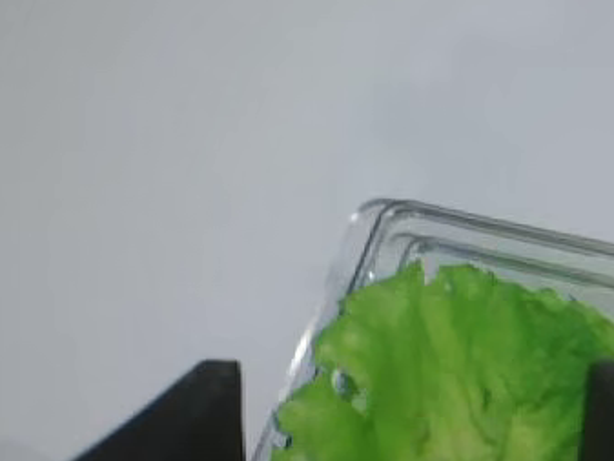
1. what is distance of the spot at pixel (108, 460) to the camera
That's 9.1 centimetres.
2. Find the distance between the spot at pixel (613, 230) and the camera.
30.9 centimetres or so.
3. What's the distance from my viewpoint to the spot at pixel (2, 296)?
About 42.1 centimetres from the camera.
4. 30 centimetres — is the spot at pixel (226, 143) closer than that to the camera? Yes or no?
No.
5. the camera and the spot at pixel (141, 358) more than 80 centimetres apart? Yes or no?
No.
